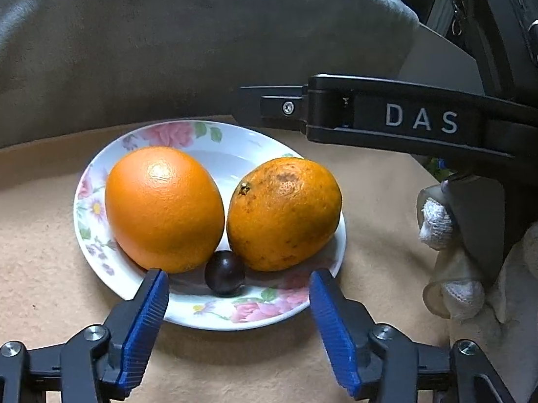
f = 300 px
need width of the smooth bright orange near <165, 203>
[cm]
About 6.1 cm.
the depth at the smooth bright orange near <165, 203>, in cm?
About 14.1 cm.
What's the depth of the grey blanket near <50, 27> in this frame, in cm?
About 15.1 cm.
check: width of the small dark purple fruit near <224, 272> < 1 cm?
No.
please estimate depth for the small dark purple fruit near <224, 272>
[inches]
About 6.3 in.
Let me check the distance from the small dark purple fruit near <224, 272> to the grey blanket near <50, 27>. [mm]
About 198 mm.
